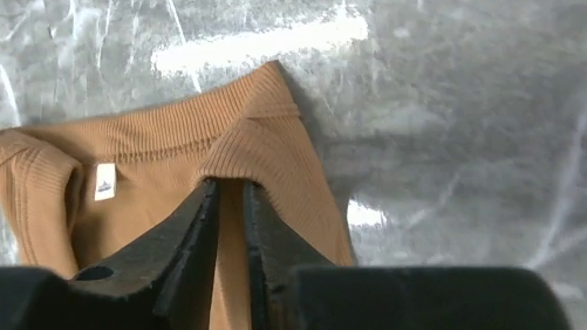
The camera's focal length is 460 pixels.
hand lined up w/ the white label to within 0.036 metres?
Nope

How much more must the gripper move forward for its fingers to be level with the white label (m)? Roughly is fine.
0.04 metres

Distance from the jaw tips to the cloth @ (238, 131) along the approach axis (m)? Roughly is fine.
0.02 metres

